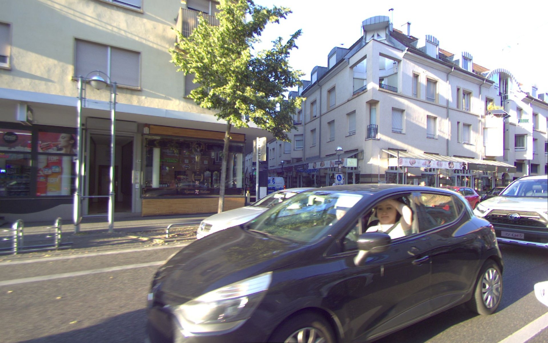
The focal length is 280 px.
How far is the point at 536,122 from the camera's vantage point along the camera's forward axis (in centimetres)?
3244

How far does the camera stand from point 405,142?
2006 cm

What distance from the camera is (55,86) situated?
10.0 metres

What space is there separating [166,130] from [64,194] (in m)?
4.27

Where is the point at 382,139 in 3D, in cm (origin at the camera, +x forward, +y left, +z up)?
(1885, -714, 220)

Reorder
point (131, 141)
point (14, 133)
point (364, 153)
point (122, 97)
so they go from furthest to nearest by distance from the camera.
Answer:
point (364, 153)
point (131, 141)
point (122, 97)
point (14, 133)

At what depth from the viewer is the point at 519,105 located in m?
30.0

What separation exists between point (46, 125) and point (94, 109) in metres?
1.93

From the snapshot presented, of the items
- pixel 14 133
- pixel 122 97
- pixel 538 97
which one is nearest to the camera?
pixel 14 133

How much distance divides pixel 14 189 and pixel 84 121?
370 cm

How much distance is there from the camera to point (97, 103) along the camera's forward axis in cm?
910

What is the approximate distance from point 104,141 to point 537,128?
42.8 metres

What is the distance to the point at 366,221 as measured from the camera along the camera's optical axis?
165 inches

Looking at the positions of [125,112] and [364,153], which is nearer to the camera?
[125,112]

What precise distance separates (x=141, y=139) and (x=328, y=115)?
16.0 metres

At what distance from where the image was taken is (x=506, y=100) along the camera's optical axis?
28.5m

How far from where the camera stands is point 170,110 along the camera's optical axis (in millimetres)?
10249

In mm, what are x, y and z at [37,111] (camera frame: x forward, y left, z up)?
(9760, 8297, 2064)

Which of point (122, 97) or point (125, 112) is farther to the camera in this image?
point (122, 97)

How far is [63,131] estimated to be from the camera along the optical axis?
33.2 ft

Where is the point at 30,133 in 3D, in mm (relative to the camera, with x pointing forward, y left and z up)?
(9653, 8419, 1313)

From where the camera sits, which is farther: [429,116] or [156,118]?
[429,116]

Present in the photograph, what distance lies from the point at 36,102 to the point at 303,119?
2403 cm
